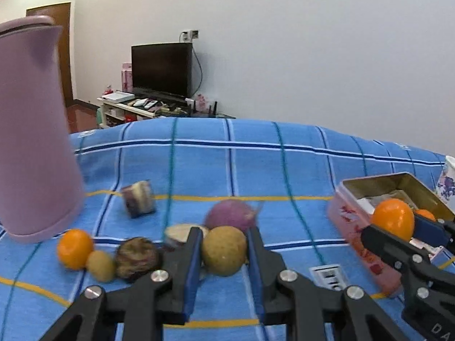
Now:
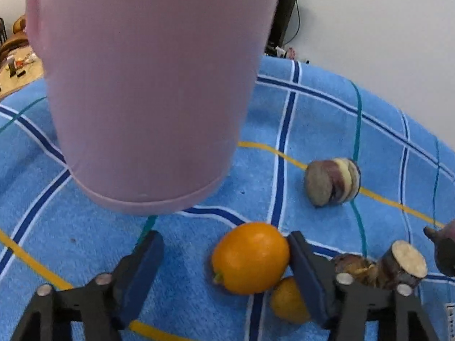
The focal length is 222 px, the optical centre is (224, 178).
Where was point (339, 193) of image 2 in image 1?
[133, 204]
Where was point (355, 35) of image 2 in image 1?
[251, 61]
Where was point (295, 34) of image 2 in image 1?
[201, 81]
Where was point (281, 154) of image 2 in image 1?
[113, 192]
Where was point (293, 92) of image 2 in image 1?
[120, 148]
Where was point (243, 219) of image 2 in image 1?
hidden
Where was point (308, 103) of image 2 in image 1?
[131, 151]
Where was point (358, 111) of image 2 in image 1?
[172, 140]
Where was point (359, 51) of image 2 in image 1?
[258, 75]
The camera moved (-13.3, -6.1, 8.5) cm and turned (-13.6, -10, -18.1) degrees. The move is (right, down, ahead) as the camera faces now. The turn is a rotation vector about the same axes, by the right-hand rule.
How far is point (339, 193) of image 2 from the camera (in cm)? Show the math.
Same point in image 1: (133, 204)
Lens distortion: too large to triangulate
Depth ≈ 14.3 cm
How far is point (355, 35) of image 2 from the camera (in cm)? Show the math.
Same point in image 1: (251, 61)
Lens distortion: too large to triangulate
Depth ≈ 97.4 cm
